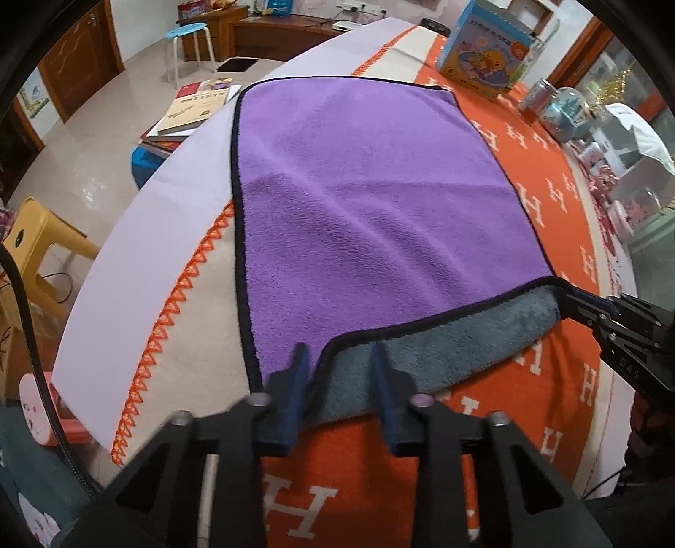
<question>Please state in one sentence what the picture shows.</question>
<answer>The picture shows a purple towel with a grey underside and black edging, partly folded over on a covered table, with robotic grippers close to it.</answer>
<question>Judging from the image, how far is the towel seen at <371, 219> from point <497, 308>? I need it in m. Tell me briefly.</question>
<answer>Just about 0.112 meters.</answer>
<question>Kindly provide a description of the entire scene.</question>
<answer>A purple towel with black edging lies on a table whose orange and cream cover bears white letter H motifs, and its near edge is turned up to reveal a grey underside. Dark gripper jaws occupy the foreground, another robotic arm reaches in from the right, and jars and a colourful box stand along the right side of the table. Behind the table are a pale tiled floor, stools, a stack of books and wooden furniture.</answer>
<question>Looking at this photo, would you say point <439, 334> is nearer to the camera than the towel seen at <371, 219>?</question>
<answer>Yes</answer>
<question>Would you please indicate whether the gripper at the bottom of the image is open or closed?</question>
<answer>The gripper is open, with its two jaws apart.</answer>
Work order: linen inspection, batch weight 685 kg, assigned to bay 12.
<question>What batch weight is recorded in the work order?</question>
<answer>685 kg</answer>
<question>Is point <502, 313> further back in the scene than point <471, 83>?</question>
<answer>No</answer>
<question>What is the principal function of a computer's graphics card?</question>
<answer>A graphics card processes and renders images for output to a display.</answer>
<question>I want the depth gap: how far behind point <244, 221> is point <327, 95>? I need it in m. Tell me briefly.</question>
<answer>Just about 0.062 meters.</answer>
